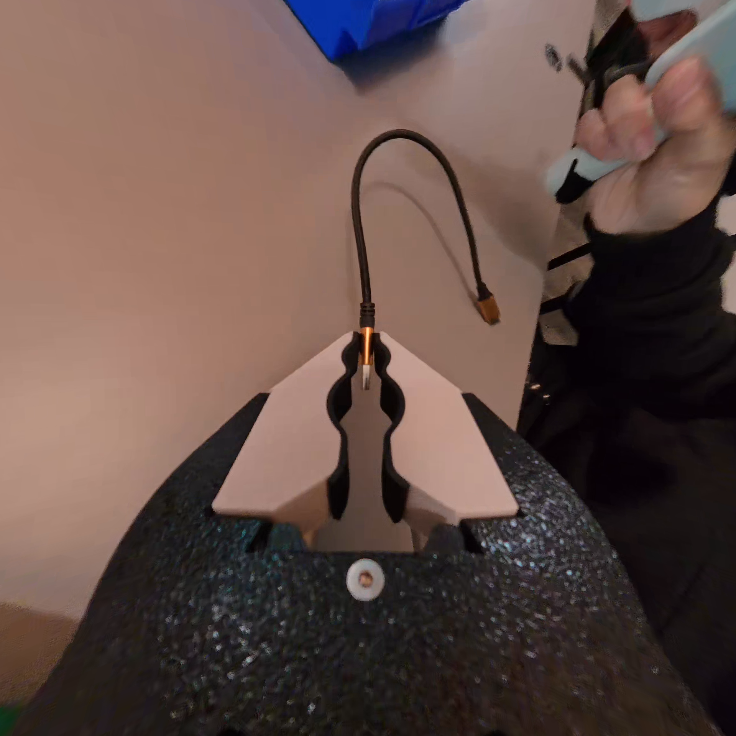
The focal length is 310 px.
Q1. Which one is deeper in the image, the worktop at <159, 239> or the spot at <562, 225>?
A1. spot at <562, 225>

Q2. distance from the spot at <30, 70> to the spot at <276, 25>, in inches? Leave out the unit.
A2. 5.7

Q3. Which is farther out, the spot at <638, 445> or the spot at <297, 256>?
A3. spot at <638, 445>

